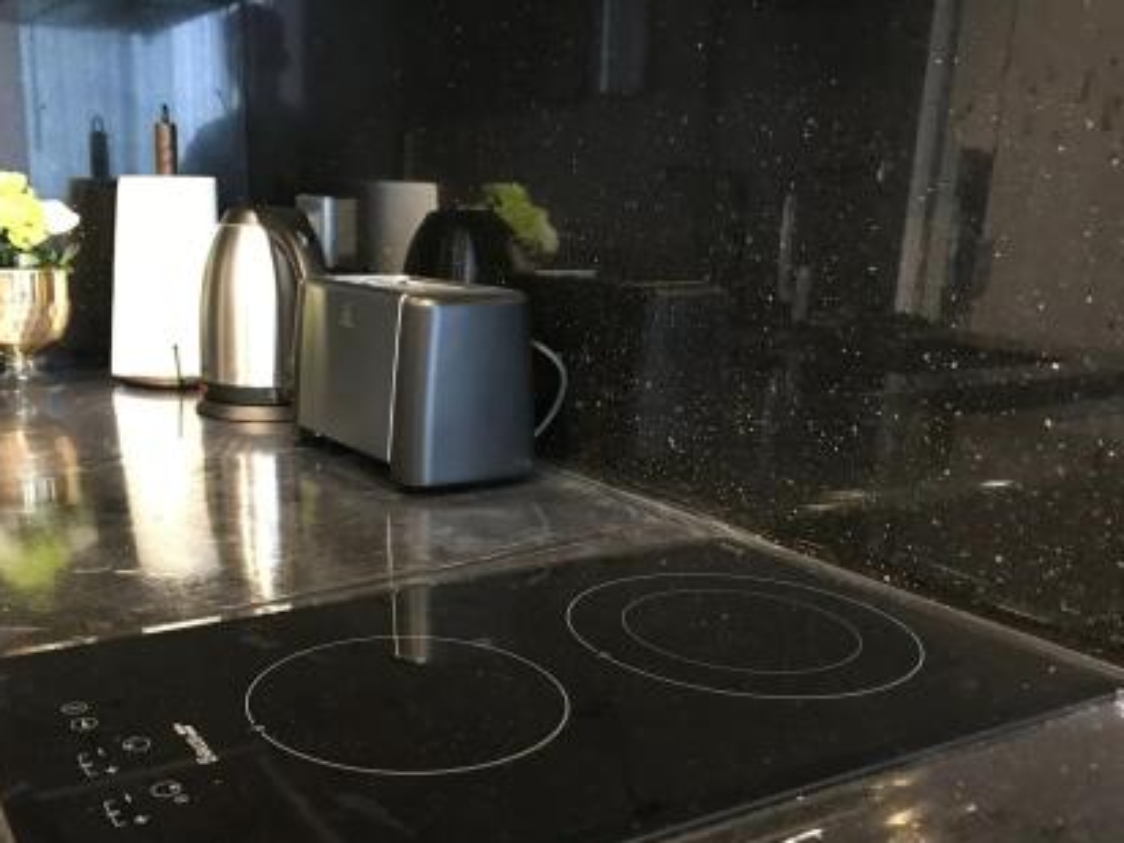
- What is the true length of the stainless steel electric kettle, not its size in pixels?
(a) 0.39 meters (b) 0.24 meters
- b
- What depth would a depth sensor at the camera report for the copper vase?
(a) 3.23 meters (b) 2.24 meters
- b
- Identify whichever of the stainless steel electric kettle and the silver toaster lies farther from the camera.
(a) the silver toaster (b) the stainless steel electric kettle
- b
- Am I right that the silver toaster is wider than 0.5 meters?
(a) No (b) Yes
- a
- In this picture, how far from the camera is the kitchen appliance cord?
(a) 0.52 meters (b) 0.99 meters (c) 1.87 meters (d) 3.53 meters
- c
